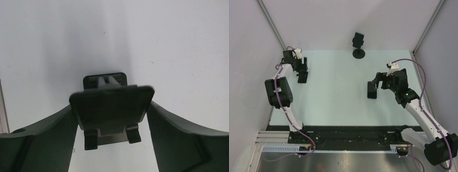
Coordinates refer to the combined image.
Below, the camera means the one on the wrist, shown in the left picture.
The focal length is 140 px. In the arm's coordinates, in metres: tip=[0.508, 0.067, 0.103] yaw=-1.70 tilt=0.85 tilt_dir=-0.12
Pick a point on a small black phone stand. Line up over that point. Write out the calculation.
Small black phone stand: at (111, 108)
Going straight down, the gripper lands at: (113, 103)
Error right in the image: about -0.002 m
Error up in the image: about 0.000 m
Image right, in the arm's axes = (cos(yaw), sin(yaw)) = (cos(-1.70), sin(-1.70)) = (-0.129, -0.992)
Image up, in the arm's axes = (-sin(yaw), cos(yaw)) = (0.992, -0.129)
Move = error right * image right + error up * image up = -0.002 * (-0.129, -0.992) + 0.000 * (0.992, -0.129) = (0.000, 0.002) m
Goal = tip + move = (0.508, 0.067) + (0.000, 0.002) = (0.508, 0.069) m
Length of the move = sqrt(0.000^2 + 0.002^2) = 0.002 m
Already lined up (within 0.02 m)? 0.002 < 0.02, so yes
